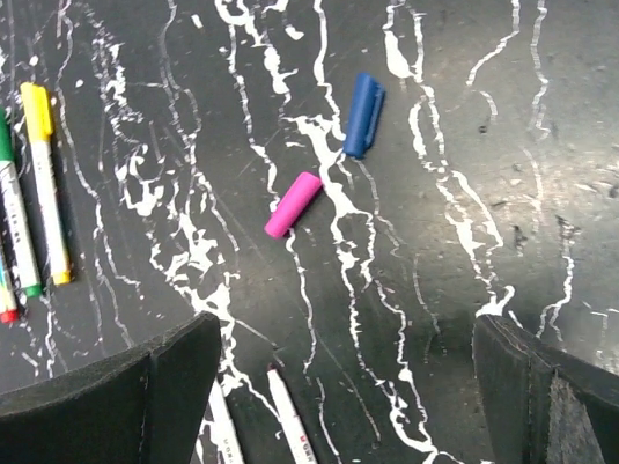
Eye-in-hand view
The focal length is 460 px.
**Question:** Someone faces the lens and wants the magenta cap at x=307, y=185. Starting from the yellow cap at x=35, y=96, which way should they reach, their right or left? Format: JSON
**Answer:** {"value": "left"}

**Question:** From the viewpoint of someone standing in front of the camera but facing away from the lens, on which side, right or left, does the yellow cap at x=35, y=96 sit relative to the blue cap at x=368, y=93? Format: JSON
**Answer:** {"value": "left"}

